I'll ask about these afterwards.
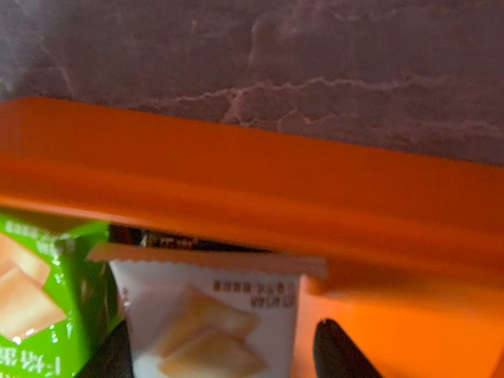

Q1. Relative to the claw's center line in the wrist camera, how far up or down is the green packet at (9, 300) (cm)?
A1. That's 1.9 cm up, gripper frame.

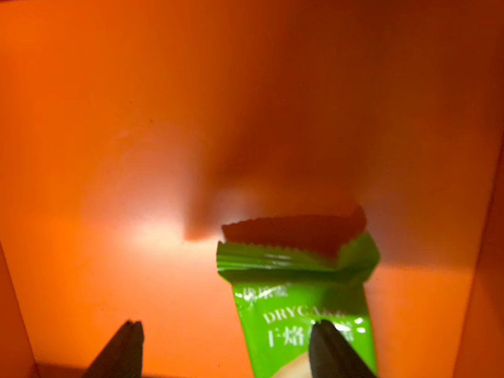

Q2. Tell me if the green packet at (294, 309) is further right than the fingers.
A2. Yes

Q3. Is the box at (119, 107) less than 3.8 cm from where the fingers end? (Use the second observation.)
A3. No

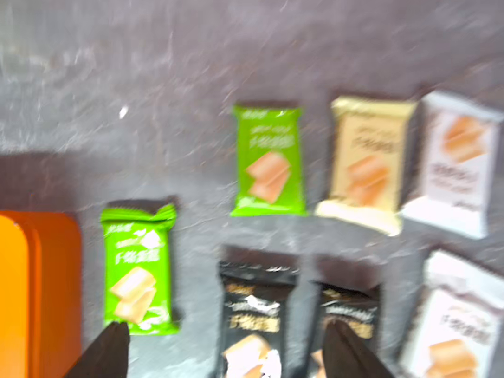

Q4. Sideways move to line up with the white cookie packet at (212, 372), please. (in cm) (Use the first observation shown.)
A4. Probably 0.3 cm left.

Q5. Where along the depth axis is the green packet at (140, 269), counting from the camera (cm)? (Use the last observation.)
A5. The green packet at (140, 269) sits about 21.1 cm away.

